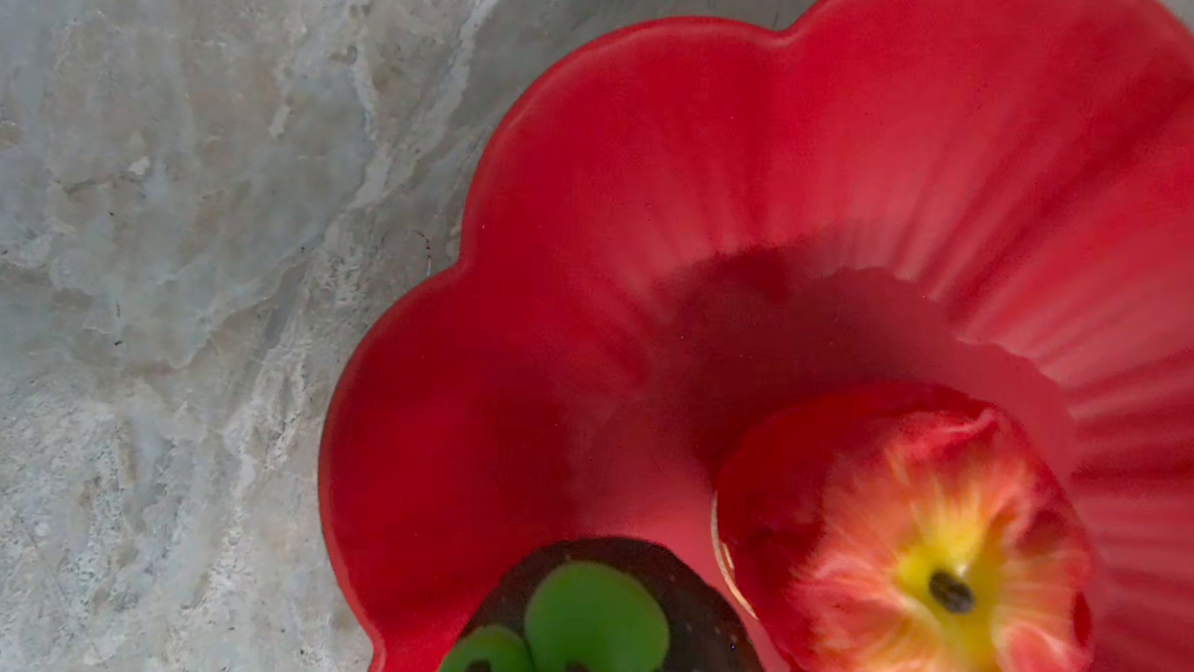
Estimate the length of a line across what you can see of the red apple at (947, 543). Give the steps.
Actual span ≈ 5.9 cm
Edge pixels: (786, 658), (1049, 472)
Span in the image = √((1049 - 786)² + (658 - 472)²) = 322 px
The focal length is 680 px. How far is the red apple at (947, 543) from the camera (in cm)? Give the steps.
Depth = focal length · actual span / span in the image = 680 · 5.9 / 322 = 12.5 cm
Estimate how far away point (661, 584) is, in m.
0.12
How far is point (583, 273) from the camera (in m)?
0.18
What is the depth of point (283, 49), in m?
0.23
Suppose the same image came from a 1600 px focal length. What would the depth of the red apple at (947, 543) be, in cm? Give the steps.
Depth = focal length · actual span / span in the image = 1600 · 5.9 / 322 = 29.3 cm
